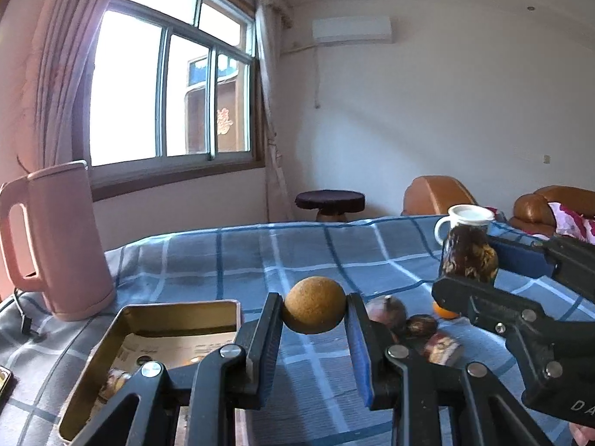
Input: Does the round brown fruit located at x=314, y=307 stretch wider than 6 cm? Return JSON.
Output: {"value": false}
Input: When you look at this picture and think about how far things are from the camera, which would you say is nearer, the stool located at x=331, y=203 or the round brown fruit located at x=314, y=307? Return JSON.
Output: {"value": "round brown fruit"}
